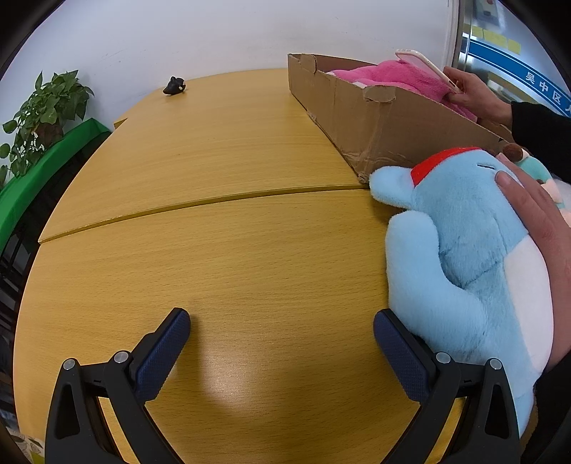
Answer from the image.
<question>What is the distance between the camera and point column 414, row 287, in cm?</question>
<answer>8.6 cm</answer>
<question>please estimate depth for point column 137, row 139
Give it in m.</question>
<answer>0.268 m</answer>
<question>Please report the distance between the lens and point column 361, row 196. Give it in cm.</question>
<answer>17.6 cm</answer>
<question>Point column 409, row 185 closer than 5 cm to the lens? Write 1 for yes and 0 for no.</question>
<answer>0</answer>
